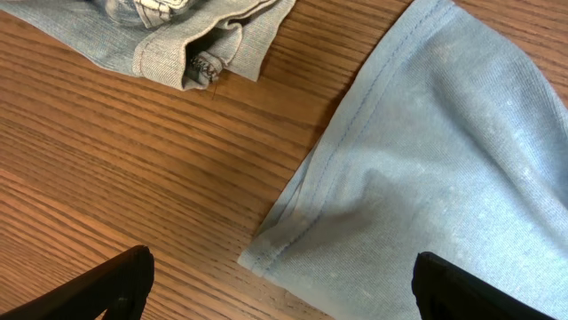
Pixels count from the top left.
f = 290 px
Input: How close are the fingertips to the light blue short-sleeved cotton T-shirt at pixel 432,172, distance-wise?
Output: My estimate: 9.5 centimeters.
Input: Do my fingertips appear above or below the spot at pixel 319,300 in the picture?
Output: The fingertips appear above the spot at pixel 319,300 in the picture.
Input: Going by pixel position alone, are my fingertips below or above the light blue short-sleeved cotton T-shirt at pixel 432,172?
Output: In the photo, the fingertips are below the light blue short-sleeved cotton T-shirt at pixel 432,172.
